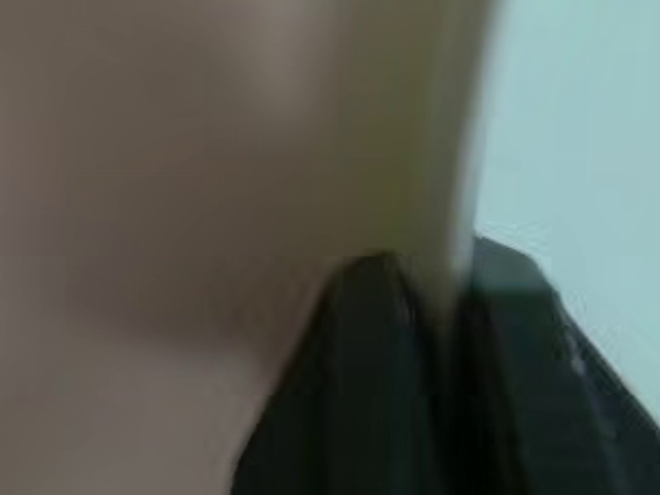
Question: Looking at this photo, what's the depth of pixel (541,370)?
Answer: 6.9 cm

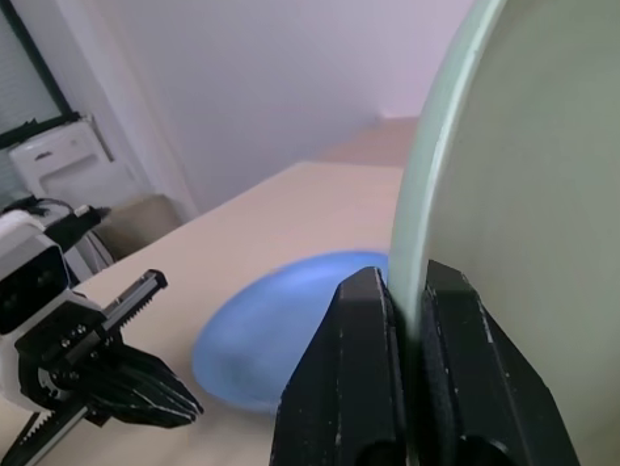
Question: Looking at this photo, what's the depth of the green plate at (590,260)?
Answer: 13.1 cm

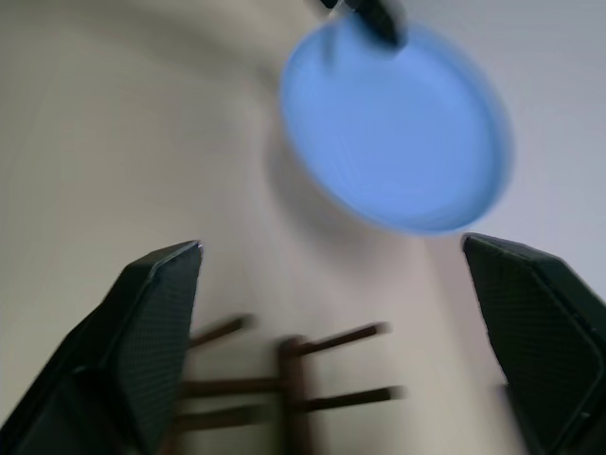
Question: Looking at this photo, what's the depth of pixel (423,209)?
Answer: 28.2 cm

